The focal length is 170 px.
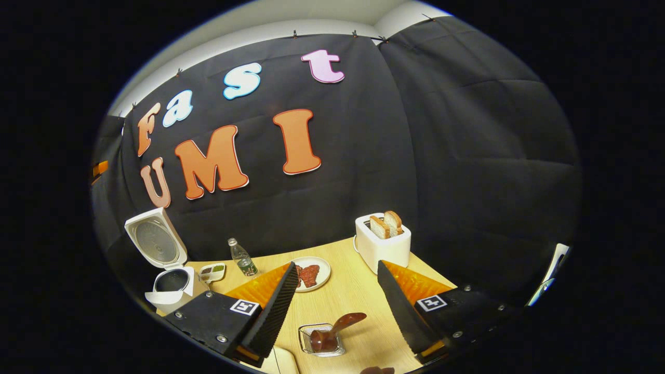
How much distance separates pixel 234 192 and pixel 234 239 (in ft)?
0.882

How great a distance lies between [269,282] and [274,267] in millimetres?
592

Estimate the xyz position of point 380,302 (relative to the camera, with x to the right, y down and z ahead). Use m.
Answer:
(0.120, 0.330, 0.328)

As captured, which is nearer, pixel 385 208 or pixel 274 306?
pixel 274 306

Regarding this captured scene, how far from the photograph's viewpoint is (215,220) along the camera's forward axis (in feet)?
2.060

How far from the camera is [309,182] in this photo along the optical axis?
0.700 meters

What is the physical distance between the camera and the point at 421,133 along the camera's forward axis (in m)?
0.667

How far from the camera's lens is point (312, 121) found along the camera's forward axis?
0.642m

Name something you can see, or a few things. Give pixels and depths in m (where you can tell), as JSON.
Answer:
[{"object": "water bottle", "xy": [241, 258]}, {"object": "wire chopstick holder", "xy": [321, 340]}, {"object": "toaster", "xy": [383, 244], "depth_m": 0.394}, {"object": "small tray", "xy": [212, 271], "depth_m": 0.529}, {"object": "plate", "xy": [324, 271], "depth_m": 0.509}]

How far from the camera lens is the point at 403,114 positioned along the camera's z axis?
2.356 ft

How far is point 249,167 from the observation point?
2.039 feet

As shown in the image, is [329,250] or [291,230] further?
[291,230]

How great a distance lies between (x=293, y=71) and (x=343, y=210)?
2.586 ft

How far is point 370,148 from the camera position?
0.725 metres

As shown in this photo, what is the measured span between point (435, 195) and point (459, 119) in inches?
16.05

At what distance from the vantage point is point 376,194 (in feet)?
2.569

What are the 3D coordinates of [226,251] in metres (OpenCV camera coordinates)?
(-0.556, 0.351, 0.668)

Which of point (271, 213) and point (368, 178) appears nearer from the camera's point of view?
point (271, 213)
